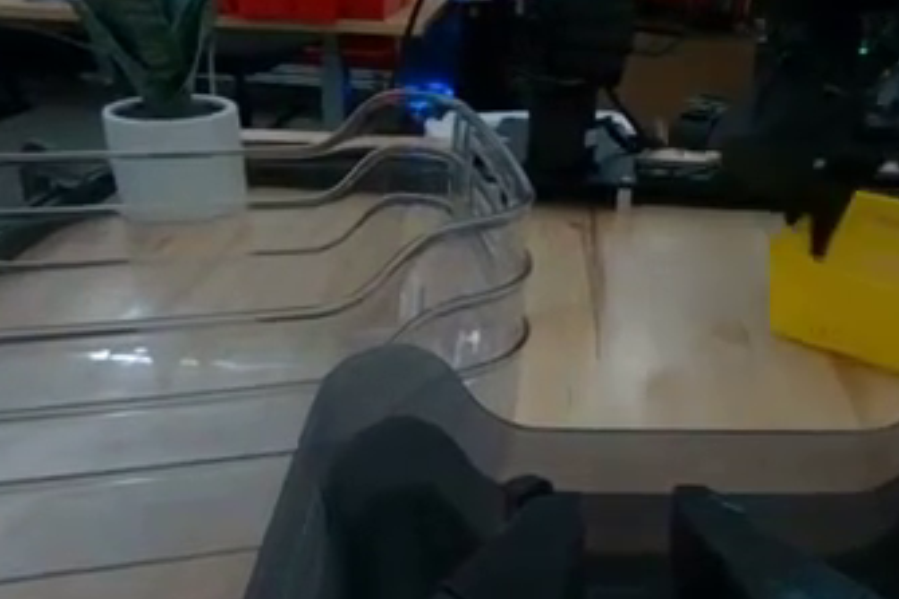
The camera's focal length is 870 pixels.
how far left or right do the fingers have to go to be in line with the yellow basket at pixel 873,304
Best guess: 173 mm right.
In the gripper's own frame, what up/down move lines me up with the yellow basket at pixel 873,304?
Move 78 mm down.
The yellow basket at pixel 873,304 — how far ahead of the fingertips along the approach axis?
Still 404 mm.
